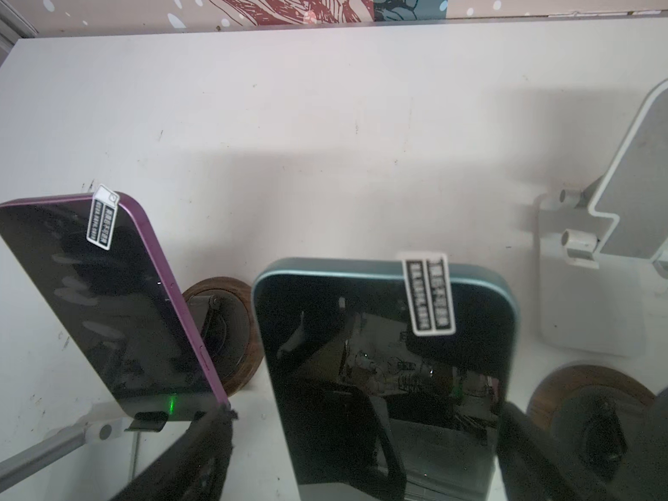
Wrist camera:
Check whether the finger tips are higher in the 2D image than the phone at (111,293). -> no
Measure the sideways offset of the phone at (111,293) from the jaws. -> left by 13.1 centimetres
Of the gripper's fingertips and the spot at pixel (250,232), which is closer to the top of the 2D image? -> the spot at pixel (250,232)
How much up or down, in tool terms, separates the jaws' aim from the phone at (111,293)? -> up by 0.5 centimetres
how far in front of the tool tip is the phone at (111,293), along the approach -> 6.0 centimetres
